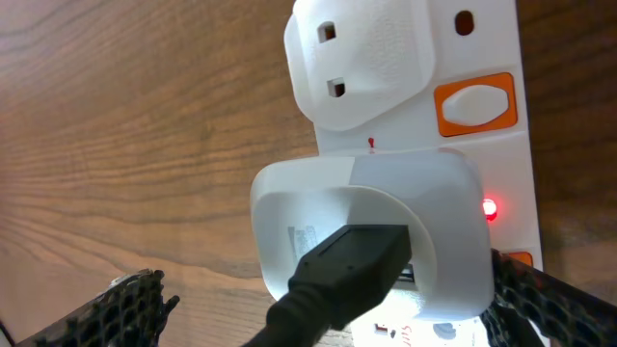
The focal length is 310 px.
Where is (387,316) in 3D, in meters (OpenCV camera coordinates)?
(0.021, 0.037, 0.079)

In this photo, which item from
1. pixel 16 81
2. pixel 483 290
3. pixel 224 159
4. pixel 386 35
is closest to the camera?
pixel 483 290

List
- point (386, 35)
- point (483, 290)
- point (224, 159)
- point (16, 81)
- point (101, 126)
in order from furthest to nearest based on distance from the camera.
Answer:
point (16, 81) > point (101, 126) > point (224, 159) > point (386, 35) > point (483, 290)

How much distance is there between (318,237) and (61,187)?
0.302 m

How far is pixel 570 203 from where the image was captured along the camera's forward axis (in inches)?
3.99

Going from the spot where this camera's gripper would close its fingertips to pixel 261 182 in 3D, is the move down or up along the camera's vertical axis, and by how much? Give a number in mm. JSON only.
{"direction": "up", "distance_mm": 32}

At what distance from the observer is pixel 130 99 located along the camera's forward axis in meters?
0.207

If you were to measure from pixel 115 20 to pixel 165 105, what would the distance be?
0.221 ft

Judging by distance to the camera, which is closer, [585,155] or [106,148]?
[585,155]

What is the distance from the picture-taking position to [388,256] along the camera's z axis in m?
0.059

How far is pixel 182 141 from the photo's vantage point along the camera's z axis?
190 mm

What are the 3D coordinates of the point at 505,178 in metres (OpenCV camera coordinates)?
(0.059, 0.002, 0.091)

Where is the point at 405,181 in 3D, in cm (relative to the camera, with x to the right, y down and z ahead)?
(2.3, 0.2, 7.3)

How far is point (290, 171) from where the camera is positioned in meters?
0.089

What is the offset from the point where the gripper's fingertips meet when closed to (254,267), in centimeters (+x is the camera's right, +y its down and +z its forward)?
(-3.0, 2.0, 8.6)

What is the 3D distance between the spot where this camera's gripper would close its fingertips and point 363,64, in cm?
7.1

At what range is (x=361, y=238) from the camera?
67mm

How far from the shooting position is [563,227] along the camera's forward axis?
4.07 inches

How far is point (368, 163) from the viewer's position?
0.261 ft

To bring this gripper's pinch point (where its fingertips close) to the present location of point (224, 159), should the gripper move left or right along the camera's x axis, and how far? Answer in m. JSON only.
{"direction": "left", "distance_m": 0.045}

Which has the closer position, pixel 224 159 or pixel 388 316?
pixel 388 316

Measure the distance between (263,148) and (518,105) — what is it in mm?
110

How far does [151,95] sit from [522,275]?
20.5cm

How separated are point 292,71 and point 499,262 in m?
0.085

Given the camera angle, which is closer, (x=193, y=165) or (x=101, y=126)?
(x=193, y=165)

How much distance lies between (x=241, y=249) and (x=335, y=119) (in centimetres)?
10.9

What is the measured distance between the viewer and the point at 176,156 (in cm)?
19.5
